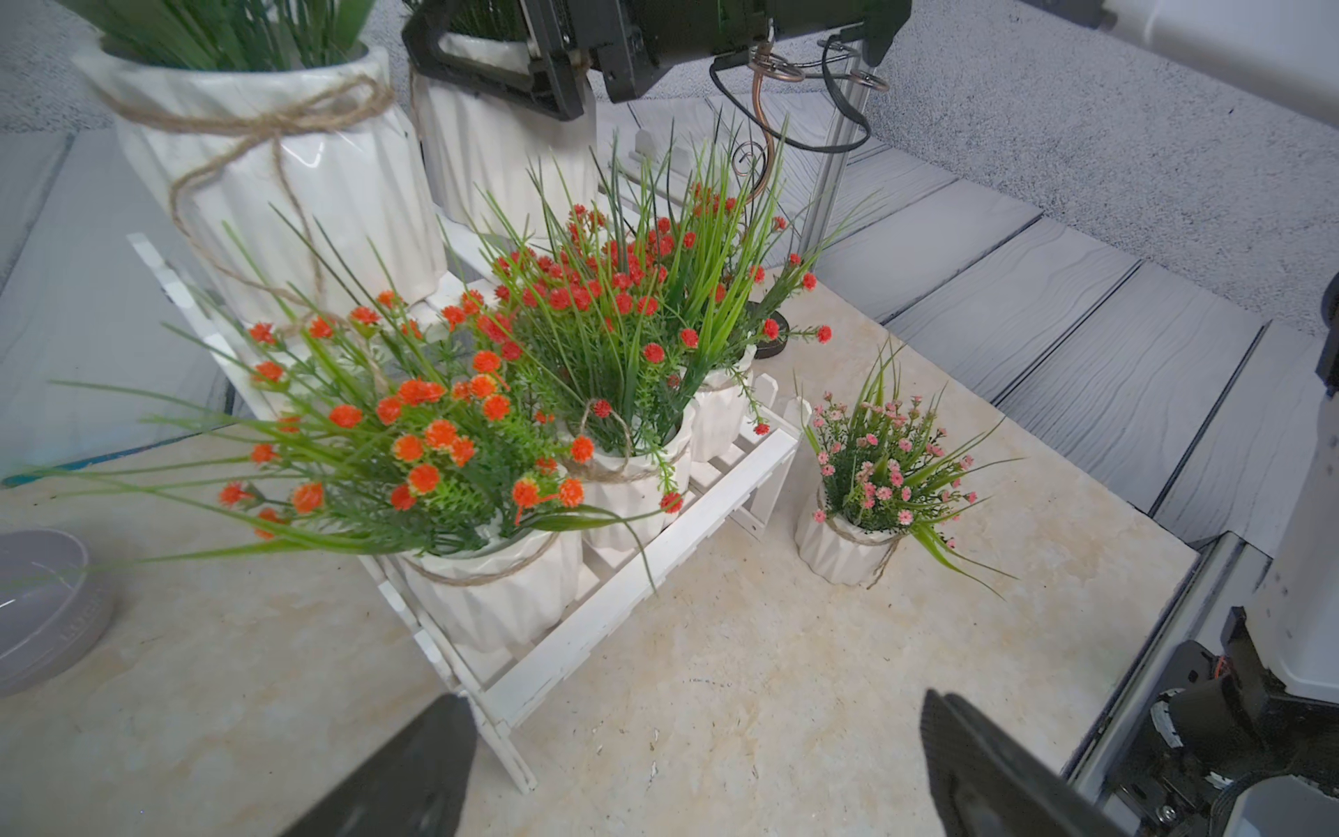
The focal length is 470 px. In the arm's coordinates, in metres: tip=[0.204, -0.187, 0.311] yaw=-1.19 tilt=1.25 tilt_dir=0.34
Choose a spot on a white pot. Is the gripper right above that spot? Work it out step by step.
White pot: pixel (495, 614)
Where the gripper would land: below the picture
Gap right in the picture: about -0.076 m
Gap up in the picture: about 0.073 m
Picture right, in the arm's axes = (cos(yaw), sin(yaw)) = (cos(-1.19), sin(-1.19)) = (0.372, -0.928)
Picture up, in the arm's axes = (-sin(yaw), cos(yaw)) = (0.928, 0.372)
Move = gap right * picture right + gap up * picture up = -0.076 * (0.372, -0.928) + 0.073 * (0.928, 0.372) = (0.039, 0.098) m
New position = tip + move = (0.204, -0.187) + (0.039, 0.098) = (0.243, -0.089) m
Length of the move = sqrt(0.039^2 + 0.098^2) = 0.105 m
Lined up (within 0.02 m)? 0.105 >= 0.02, so no
